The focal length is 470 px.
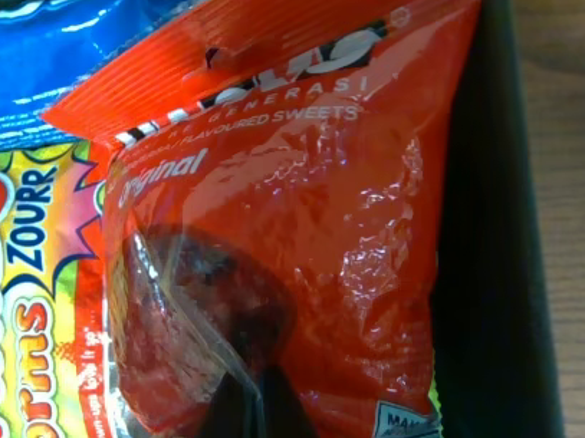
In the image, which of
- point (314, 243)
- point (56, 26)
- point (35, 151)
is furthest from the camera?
point (35, 151)

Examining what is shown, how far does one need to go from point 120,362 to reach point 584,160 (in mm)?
160

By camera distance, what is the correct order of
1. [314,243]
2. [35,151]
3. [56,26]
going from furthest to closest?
[35,151]
[56,26]
[314,243]

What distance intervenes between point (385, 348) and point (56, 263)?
0.102 metres

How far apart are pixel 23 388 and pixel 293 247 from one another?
0.104 meters

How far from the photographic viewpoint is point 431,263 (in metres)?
0.103

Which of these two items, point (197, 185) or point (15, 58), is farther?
point (15, 58)

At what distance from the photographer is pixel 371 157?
0.320 ft

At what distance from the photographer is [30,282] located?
0.458ft

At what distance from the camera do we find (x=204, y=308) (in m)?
0.096

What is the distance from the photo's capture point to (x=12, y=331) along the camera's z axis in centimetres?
13.8

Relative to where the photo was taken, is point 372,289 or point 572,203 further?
point 572,203

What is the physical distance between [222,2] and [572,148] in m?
0.126

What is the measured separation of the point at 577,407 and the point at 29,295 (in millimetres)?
181

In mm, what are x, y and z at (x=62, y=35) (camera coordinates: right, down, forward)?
(-60, -48, 118)

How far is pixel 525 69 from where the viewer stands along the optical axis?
0.167 meters

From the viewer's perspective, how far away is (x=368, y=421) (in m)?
0.097

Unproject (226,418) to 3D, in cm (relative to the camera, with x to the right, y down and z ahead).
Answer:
(-1.0, 3.2, 7.2)

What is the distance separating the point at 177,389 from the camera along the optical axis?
0.102 meters

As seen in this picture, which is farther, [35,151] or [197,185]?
[35,151]

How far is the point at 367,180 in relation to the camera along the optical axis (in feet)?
0.318

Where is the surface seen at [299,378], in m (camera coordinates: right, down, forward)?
(0.001, 0.032, 0.094)
